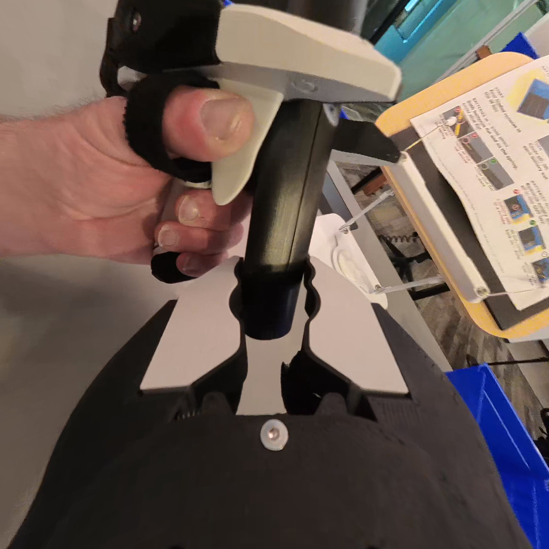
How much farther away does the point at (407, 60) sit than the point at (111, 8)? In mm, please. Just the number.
4116
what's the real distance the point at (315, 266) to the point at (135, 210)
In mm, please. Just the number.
108
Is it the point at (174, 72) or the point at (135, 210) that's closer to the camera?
point at (174, 72)
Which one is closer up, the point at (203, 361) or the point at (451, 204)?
point at (203, 361)
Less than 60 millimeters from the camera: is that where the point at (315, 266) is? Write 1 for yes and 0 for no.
0
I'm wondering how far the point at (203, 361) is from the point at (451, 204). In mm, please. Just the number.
354
